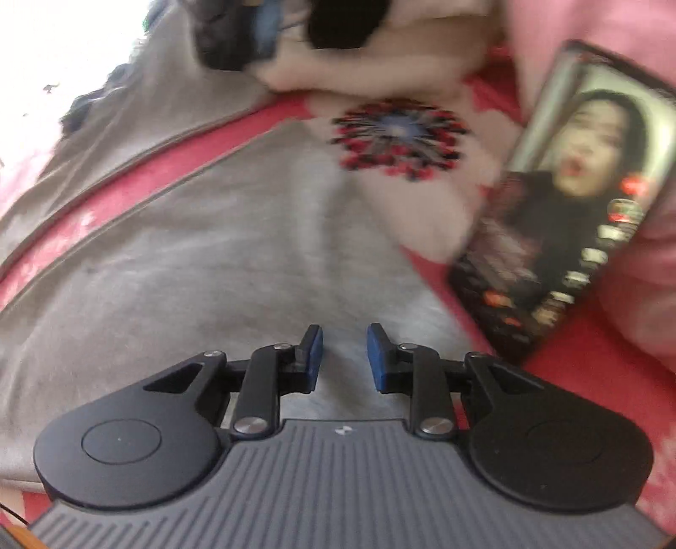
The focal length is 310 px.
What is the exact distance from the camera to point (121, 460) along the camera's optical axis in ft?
0.138

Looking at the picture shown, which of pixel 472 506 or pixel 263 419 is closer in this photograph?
pixel 472 506

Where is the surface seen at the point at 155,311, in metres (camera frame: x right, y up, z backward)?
(-0.124, -0.015, -0.181)

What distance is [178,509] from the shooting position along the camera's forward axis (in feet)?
0.118

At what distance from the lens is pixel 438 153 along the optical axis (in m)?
0.224

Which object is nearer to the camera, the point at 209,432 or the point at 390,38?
the point at 209,432

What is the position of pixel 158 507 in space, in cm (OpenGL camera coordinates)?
(-3.0, -3.6, -3.5)

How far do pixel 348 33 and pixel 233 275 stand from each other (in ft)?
0.658

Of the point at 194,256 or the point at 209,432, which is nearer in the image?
the point at 209,432

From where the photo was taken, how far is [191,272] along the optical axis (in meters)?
0.192

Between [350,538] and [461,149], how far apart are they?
251 millimetres

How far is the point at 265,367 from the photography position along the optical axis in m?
0.089

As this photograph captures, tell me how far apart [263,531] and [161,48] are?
0.424 meters

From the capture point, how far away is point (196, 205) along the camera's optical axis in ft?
0.710

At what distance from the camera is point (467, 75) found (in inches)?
8.00

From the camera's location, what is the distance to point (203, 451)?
0.049 m

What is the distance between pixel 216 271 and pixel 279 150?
0.118 meters

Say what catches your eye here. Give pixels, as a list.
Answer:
- phone (571, 199)
